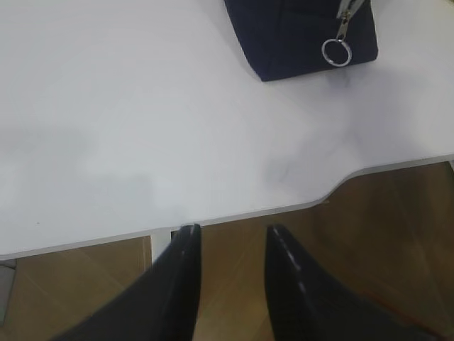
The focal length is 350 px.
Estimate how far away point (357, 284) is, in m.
1.04
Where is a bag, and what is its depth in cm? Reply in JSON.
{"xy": [282, 35], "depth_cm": 34.5}
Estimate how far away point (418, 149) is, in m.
0.35
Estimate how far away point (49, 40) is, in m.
0.45
